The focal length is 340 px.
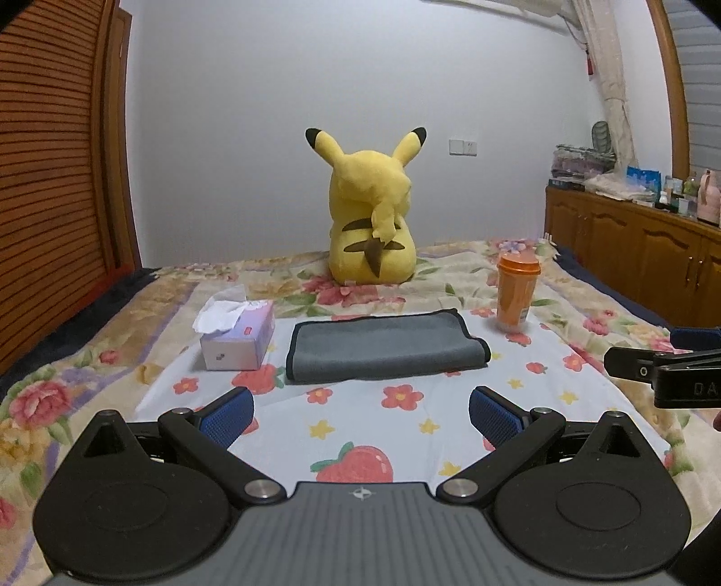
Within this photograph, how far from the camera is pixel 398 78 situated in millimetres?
1517

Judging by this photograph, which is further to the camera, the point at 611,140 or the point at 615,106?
the point at 611,140

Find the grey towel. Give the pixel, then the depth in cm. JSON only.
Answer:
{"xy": [383, 347], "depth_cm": 52.0}

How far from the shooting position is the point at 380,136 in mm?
1650

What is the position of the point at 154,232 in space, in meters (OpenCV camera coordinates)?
(-1.278, -0.483, 1.706)

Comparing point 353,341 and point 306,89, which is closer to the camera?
point 353,341

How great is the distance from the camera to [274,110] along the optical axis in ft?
5.012

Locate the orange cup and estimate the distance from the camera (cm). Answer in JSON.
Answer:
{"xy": [517, 293], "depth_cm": 54.9}

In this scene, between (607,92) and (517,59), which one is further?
(517,59)

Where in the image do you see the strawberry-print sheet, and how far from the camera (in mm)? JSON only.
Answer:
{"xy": [383, 433], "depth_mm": 367}

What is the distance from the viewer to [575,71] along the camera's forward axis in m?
1.477

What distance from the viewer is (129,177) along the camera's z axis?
1529mm

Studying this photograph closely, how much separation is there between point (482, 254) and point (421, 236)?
84.7 centimetres

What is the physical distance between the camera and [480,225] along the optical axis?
1900 millimetres

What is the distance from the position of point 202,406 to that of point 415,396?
0.943 ft

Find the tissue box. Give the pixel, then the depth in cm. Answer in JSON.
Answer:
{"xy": [239, 336], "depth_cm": 47.1}

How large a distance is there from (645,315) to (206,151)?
2073 mm

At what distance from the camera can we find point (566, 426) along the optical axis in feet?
0.284

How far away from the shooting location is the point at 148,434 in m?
0.082

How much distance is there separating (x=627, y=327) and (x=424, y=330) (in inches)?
20.00

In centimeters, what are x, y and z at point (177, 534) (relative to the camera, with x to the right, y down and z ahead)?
(-3.2, 3.7, 4.1)
